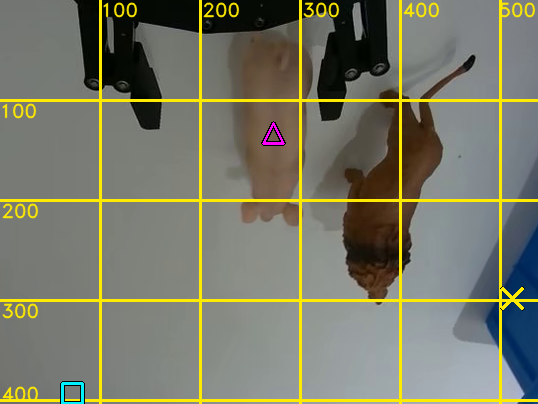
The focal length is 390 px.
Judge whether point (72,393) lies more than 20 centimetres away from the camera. yes
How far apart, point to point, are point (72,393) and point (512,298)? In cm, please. about 36.5 centimetres
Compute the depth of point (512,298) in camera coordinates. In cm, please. about 27.1 centimetres
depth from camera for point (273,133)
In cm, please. about 18.3 centimetres
